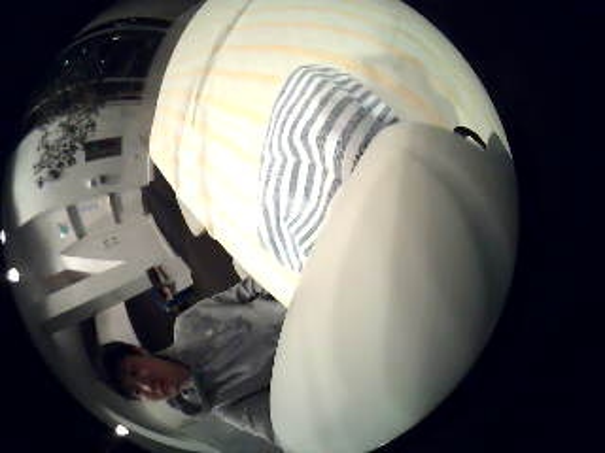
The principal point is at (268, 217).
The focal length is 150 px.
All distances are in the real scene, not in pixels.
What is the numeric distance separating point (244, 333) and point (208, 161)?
0.513 metres

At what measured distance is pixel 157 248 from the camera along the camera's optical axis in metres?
2.505

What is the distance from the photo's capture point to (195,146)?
1.023 ft

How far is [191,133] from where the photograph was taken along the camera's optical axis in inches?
12.21

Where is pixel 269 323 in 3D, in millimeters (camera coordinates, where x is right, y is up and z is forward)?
(3, -368, 427)

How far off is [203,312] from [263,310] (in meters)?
0.222

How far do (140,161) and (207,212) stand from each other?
2.970 m

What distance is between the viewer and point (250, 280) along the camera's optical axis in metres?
0.583

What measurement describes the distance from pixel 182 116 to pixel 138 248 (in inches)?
126.90

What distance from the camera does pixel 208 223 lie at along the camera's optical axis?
359mm

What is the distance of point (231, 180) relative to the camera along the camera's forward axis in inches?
10.64

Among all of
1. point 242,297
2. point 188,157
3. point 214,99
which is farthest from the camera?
point 242,297

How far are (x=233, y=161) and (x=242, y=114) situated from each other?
86 millimetres

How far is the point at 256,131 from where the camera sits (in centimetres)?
21.1

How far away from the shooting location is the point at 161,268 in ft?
7.388

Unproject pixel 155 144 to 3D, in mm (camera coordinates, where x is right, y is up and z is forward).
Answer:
(-462, 297, 465)

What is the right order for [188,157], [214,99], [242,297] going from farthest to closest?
1. [242,297]
2. [188,157]
3. [214,99]

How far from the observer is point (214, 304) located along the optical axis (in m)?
0.483

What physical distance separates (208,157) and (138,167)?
3.021 metres

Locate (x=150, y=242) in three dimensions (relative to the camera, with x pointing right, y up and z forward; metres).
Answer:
(-2.472, -0.553, 2.502)

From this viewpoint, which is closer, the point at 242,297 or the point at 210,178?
the point at 210,178

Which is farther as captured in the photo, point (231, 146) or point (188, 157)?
point (188, 157)
